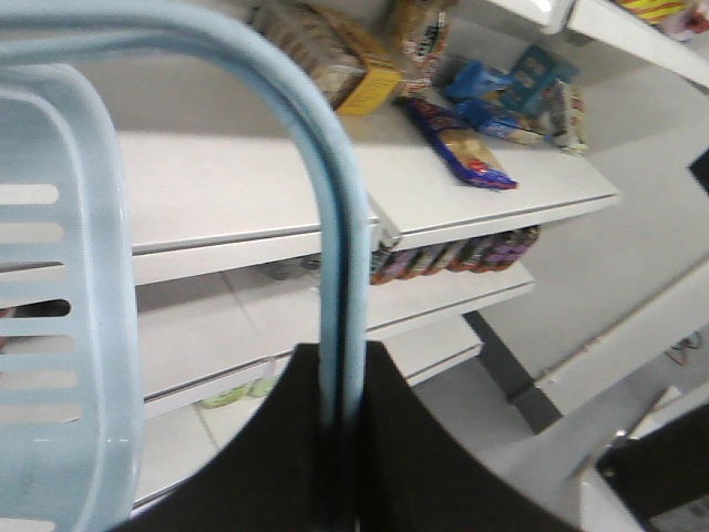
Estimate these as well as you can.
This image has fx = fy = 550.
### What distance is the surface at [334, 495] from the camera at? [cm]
10 cm

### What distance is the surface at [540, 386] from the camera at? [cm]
165 cm

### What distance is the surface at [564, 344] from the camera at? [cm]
159 cm

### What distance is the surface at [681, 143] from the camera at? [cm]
132 cm

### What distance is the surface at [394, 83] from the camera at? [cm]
76 cm

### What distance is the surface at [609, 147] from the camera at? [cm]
141 cm

